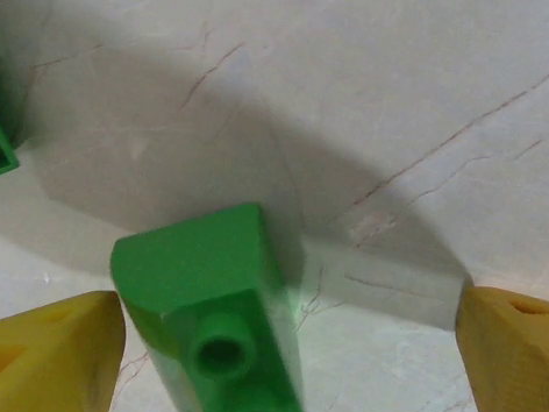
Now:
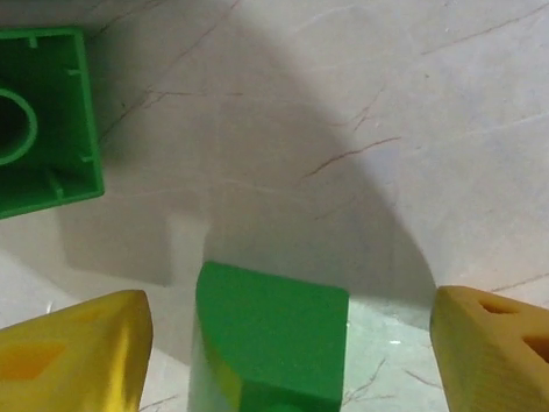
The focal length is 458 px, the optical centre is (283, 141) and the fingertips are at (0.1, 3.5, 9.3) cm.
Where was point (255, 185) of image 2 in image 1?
[147, 127]
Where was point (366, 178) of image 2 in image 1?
[233, 92]
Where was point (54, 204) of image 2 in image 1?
out of view
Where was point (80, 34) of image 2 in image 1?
out of view
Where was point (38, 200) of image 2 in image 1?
out of view
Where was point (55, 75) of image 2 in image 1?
out of view
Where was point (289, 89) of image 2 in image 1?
[135, 27]
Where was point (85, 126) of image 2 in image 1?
out of view
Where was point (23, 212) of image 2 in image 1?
out of view
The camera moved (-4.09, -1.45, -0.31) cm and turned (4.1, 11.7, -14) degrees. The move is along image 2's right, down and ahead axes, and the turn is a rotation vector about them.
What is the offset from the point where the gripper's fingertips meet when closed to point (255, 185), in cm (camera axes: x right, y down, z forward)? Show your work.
In image 1: (147, 127)
Lens distortion: small
Corrected for the turn = (147, 127) rotated by (-4.1, -11.7, 14) degrees = (43, 112)
Disparity in x = 43 − 255 = -212 px
Pixels from centre = 43 − 283 = -240 px
Depth = (focal length × move right − pixels from centre × move ahead) / disparity = (458 × (-4.09) − (-240) × (-0.31)) / (-212) = (-1873.22 − 74.4) / (-212) = -1947.62 / (-212) = 9.2 cm
Right of the camera = (x − centre x) × depth / focal length = (255 − 283) × 9.2 / 458 = -0.6 cm
Down from the camera = (y − centre y) × depth / focal length = (185 − 141) × 9.2 / 458 = 0.9 cm
Offset = (right, down, depth) − fingertips = (-0.6, 0.9, 9.2) − (0.1, 3.5, 9.3) = (-0.7, -2.6, -0.1) cm
Between the fingers? no
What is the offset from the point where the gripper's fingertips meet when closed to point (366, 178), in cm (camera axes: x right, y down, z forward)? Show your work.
In image 1: (233, 92)
Lens distortion: small
Corrected for the turn = (233, 92) rotated by (-4.1, -11.7, 14) degrees = (146, 101)
Disparity in x = 146 − 366 = -220 px
Pixels from centre = 146 − 283 = -137 px
Depth = (focal length × move right − pixels from centre × move ahead) / disparity = (458 × (-4.09) − (-137) × (-0.31)) / (-220) = (-1873.22 − 42.47) / (-220) = -1915.69 / (-220) = 8.7 cm
Right of the camera = (x − centre x) × depth / focal length = (366 − 283) × 8.7 / 458 = 1.6 cm
Down from the camera = (y − centre y) × depth / focal length = (178 − 141) × 8.7 / 458 = 0.7 cm
Offset = (right, down, depth) − fingertips = (1.6, 0.7, 8.7) − (0.1, 3.5, 9.3) = (1.5, -2.8, -0.6) cm
Between the fingers? no
